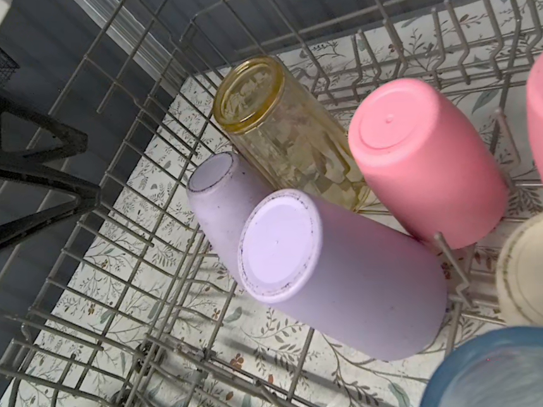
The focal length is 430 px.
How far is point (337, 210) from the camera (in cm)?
23.2
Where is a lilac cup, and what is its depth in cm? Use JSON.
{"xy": [327, 266], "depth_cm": 21.3}
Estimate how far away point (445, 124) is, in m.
0.24
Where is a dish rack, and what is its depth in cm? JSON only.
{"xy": [129, 342], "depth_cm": 55.2}
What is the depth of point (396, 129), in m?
0.25
